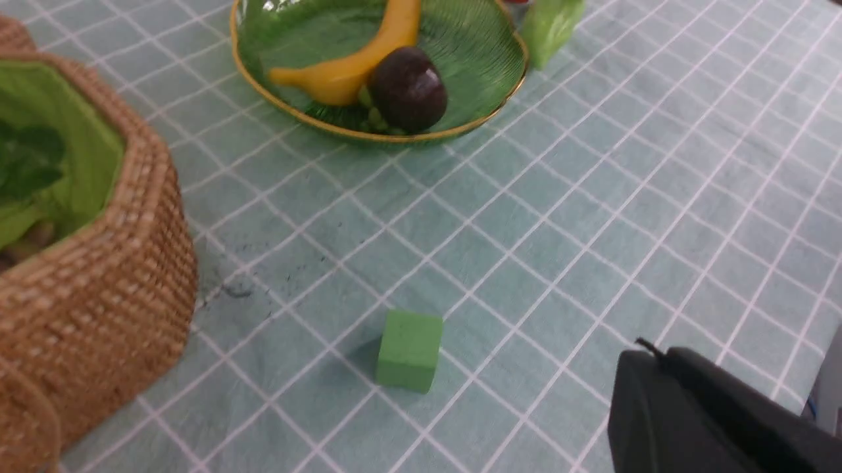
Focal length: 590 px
i need the depth for the green cube at <409, 359>
I need it in centimeters. Digits only.

35.0

would the green cube at <409, 359> be more than 2.2 cm across

Yes

